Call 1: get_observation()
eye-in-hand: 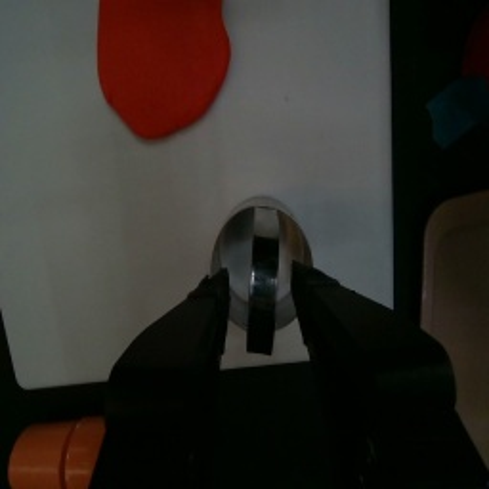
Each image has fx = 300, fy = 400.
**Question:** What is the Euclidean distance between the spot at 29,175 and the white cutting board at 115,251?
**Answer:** 2.6 inches.

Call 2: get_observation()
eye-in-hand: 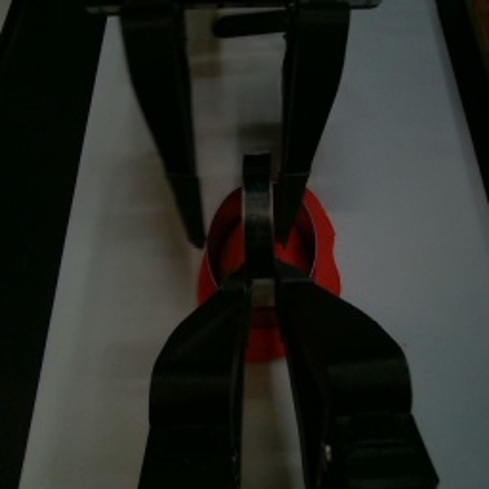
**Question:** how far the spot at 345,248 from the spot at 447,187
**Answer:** 3.0 inches.

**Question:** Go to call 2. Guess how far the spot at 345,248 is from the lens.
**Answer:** 7.5 inches.

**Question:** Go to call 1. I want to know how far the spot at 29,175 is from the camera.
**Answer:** 7.7 inches.

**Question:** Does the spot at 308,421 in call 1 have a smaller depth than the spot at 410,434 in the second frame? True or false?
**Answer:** False.

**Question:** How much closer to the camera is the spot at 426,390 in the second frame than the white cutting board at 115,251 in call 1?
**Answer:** 1.5 inches.

